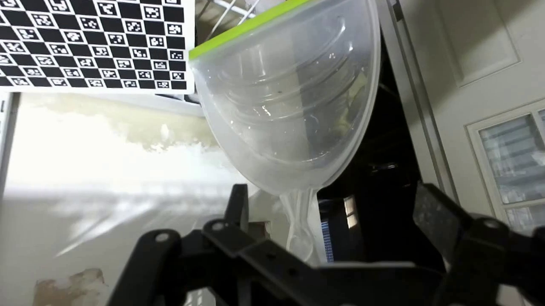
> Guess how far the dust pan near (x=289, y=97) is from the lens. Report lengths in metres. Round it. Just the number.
0.33
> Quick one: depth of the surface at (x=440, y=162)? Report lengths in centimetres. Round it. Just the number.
131
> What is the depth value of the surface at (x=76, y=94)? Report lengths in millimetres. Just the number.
502
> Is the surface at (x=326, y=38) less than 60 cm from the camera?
yes
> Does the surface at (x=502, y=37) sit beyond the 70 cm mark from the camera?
yes
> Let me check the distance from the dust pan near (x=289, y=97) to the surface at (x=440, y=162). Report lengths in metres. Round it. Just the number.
1.20
